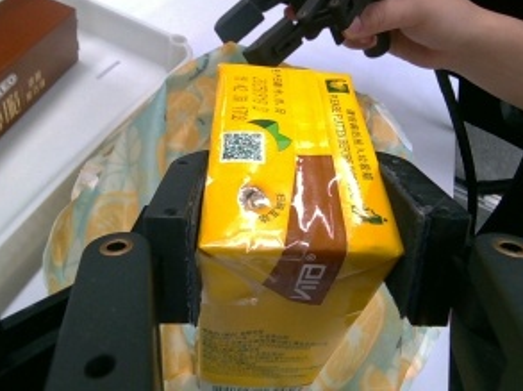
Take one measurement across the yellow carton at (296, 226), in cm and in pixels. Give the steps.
Physical span ≈ 4.1 cm
Opposite edges: (200, 226), (395, 226)
Span in the image = 395 − 200 = 195 px
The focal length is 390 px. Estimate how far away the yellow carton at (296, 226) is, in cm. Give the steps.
Depth = focal length × physical span / span in the image = 390 × 4.1 / 195 = 8.2 cm
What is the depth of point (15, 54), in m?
0.27
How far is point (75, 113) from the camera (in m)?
0.32
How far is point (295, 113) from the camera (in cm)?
10.5
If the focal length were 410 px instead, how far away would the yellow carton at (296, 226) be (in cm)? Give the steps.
Depth = focal length × physical span / span in the image = 410 × 4.1 / 195 = 8.6 cm
